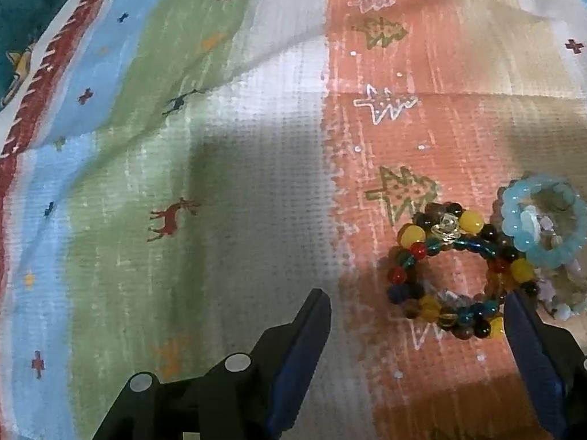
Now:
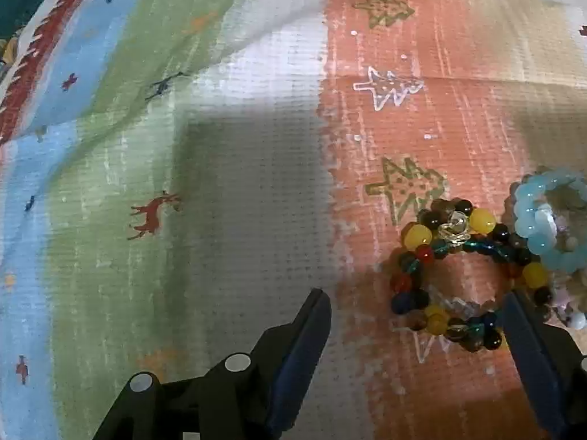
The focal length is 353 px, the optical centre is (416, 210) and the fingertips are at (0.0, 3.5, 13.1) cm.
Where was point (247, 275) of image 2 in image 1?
[259, 271]
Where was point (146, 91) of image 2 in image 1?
[164, 107]
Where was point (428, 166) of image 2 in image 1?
[422, 173]
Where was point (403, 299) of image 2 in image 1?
[399, 290]
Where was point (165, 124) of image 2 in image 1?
[182, 136]
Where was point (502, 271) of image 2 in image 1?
[490, 267]
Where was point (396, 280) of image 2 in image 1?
[393, 274]
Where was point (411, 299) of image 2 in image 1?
[407, 290]
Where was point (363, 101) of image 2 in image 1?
[362, 116]
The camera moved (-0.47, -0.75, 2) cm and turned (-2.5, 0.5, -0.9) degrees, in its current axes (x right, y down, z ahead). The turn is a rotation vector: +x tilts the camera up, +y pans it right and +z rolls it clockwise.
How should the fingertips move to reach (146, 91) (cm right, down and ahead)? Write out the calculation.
In image 1: (164, 107)
Lens distortion: too large to triangulate
Depth ≈ 16.4 cm
Right of the camera ≈ -17.0 cm
Down from the camera ≈ -7.5 cm
From the fingertips = (right, down, depth) − fingertips = (-17.0, -7.5, 16.4) − (0.0, 3.5, 13.1) = (-17.0, -11.0, 3.3) cm
Between the fingers? no
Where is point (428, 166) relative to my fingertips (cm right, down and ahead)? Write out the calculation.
In image 1: (422, 173)
Lens distortion: small
With the camera's turn undone = (422, 173) rotated by (2.5, -0.5, 0.9) degrees = (420, 157)
Parallax in y = 157 − 166 = -9 px, too small to triangulate
Depth ≈ 19.0 cm
Right of the camera = (x − centre x) × depth / focal length = (428 − 416) × 19.0 / 353 = 0.6 cm
Down from the camera = (y − centre y) × depth / focal length = (166 − 210) × 19.0 / 353 = -2.4 cm
From the fingertips = (right, down, depth) − fingertips = (0.6, -2.4, 19.0) − (0.0, 3.5, 13.1) = (0.6, -5.9, 5.9) cm
Between the fingers? no
